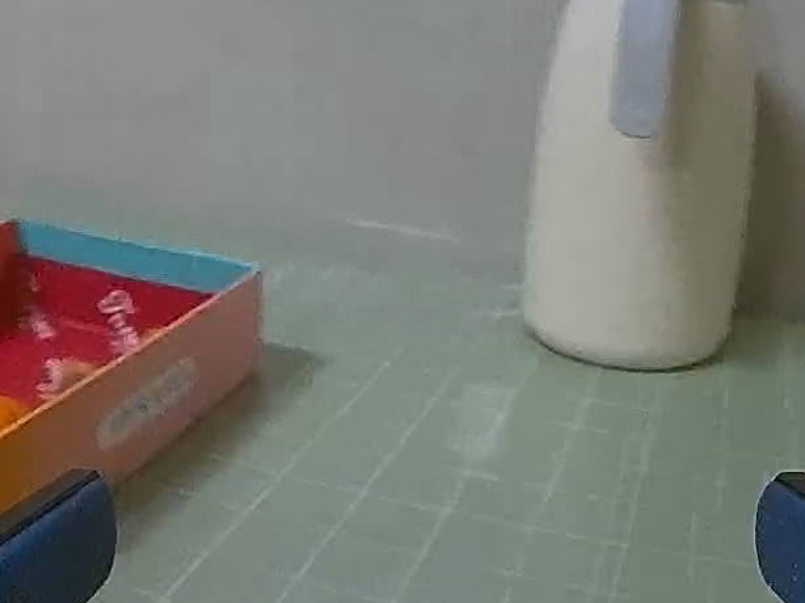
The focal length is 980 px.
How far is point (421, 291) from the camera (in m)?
0.663
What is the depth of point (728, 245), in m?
0.544
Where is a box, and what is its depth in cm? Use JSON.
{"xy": [64, 353], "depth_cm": 50.1}
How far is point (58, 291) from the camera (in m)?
0.540
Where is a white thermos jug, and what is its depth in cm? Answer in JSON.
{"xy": [648, 98], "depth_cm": 46.1}
